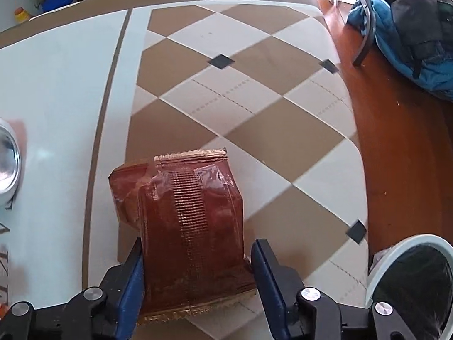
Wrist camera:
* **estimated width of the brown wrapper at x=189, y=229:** 4.7 centimetres
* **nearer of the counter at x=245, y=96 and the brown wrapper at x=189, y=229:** the brown wrapper
